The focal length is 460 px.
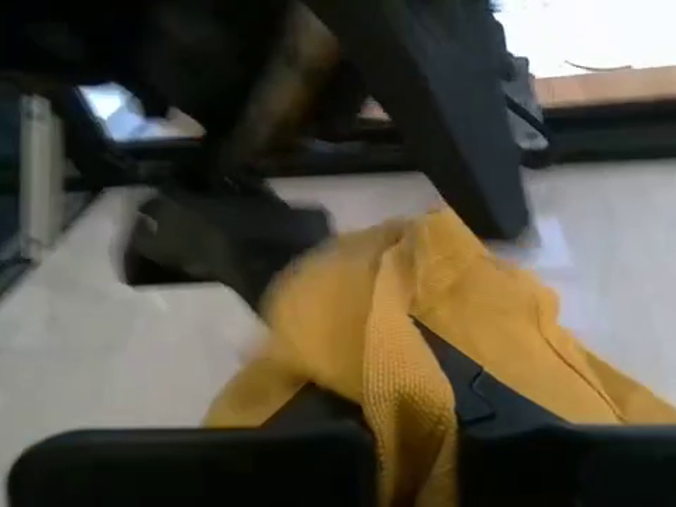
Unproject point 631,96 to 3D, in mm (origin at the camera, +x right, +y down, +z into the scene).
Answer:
(258, -138, 393)

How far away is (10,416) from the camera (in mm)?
283

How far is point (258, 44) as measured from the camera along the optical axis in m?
0.117

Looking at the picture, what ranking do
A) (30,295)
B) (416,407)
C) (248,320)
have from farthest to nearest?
(30,295) > (248,320) > (416,407)

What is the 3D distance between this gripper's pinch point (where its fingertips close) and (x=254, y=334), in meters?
0.200

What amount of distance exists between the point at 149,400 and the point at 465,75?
263 millimetres

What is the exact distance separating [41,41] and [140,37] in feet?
0.074

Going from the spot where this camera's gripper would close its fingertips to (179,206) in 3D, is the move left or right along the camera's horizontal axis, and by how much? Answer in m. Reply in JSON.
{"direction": "left", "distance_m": 0.056}

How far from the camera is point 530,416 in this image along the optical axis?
0.197ft

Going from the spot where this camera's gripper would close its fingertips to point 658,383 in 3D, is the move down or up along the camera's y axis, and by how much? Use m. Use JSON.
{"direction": "down", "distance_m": 0.046}

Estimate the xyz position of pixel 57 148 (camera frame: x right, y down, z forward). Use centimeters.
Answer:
(-27.5, -10.3, 44.7)

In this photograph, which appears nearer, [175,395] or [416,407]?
[416,407]

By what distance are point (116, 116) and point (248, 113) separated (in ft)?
1.503

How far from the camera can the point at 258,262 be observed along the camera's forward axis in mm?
121

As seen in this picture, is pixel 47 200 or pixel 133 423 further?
pixel 47 200

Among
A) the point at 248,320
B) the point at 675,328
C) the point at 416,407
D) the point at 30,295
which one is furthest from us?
the point at 30,295

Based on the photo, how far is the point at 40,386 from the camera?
0.296 metres

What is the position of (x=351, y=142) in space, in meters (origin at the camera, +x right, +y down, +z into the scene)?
(0.012, -0.100, 0.414)

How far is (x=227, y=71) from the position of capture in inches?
4.73

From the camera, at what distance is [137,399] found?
0.902 ft

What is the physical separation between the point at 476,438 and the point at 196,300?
29.9 cm

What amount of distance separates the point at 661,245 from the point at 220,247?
0.291m

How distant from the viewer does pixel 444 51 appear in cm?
8.0

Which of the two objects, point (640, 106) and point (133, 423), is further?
point (640, 106)

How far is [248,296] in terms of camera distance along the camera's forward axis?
0.114m

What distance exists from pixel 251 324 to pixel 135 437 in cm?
27.4

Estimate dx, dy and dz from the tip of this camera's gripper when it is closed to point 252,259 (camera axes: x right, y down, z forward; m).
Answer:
(-0.035, -0.017, 0.011)
